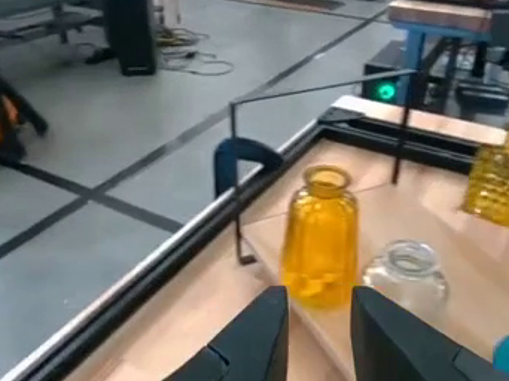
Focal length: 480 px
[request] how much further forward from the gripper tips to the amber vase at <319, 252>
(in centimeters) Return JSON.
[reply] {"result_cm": 25.5}
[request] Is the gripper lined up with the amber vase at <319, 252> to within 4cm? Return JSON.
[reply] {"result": false}
